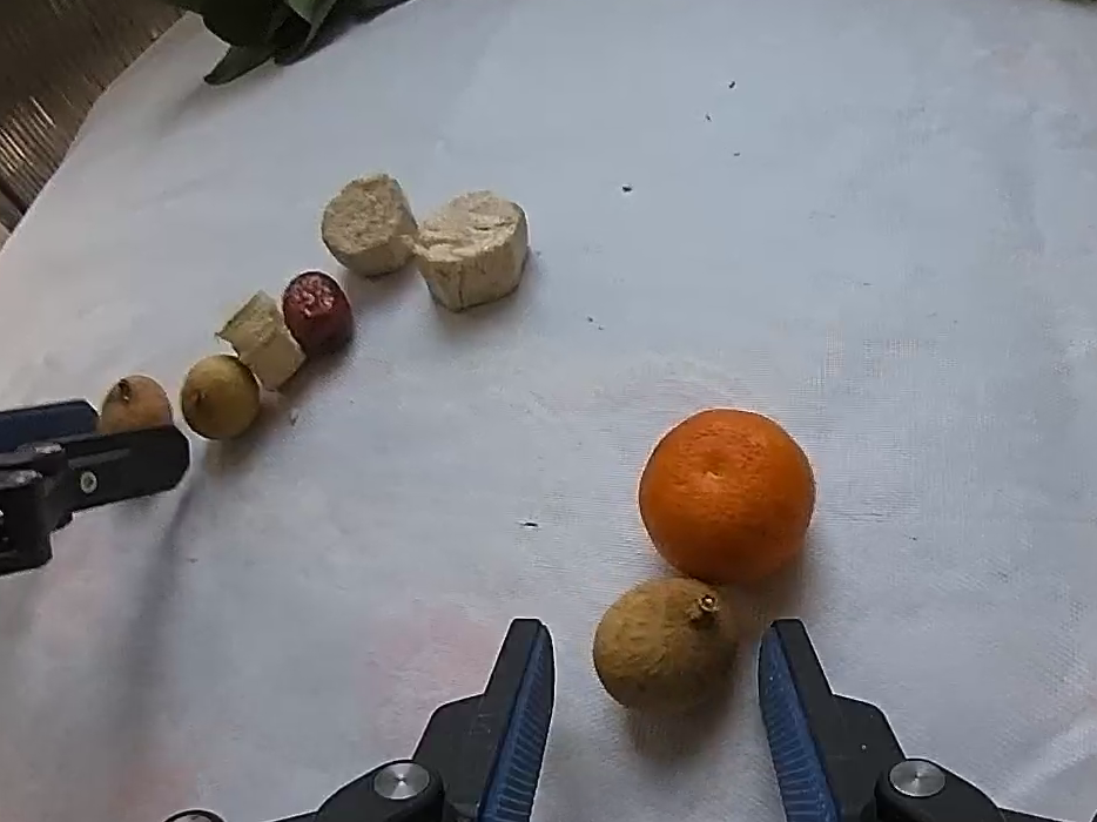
How wide should I open the fingers to get around the small tan fruit at (667, 634)? Reply in plain English.
The real-world width of the small tan fruit at (667, 634) is close to 0.9 in.

